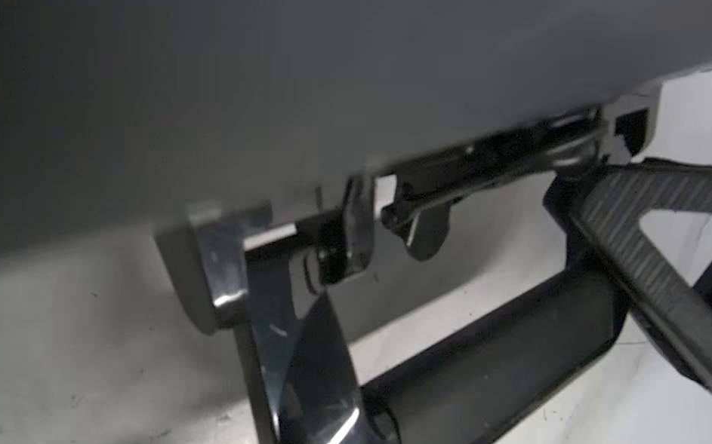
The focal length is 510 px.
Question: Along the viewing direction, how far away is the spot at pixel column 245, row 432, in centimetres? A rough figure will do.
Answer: 13 cm.

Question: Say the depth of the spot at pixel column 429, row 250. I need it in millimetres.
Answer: 169 mm.

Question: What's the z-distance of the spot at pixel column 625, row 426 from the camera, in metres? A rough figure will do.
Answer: 0.30 m.

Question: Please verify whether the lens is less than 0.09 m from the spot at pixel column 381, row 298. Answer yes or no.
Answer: No.

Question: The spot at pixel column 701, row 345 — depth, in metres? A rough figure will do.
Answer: 0.16 m.

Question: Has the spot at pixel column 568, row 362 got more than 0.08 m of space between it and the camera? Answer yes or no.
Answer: Yes.

